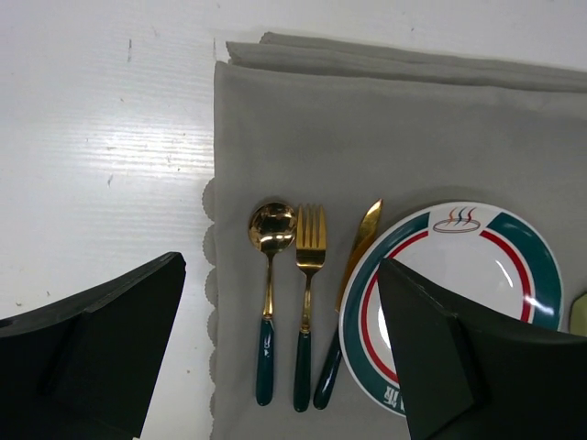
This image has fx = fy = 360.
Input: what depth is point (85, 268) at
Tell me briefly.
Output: In camera coordinates, point (85, 268) has a depth of 0.30 m.
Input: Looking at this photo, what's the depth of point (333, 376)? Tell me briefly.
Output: The camera is separated from point (333, 376) by 0.32 m.
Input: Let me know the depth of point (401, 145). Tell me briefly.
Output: The camera depth at point (401, 145) is 0.29 m.
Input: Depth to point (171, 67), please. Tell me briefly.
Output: Along the camera's viewing axis, point (171, 67) is 0.28 m out.
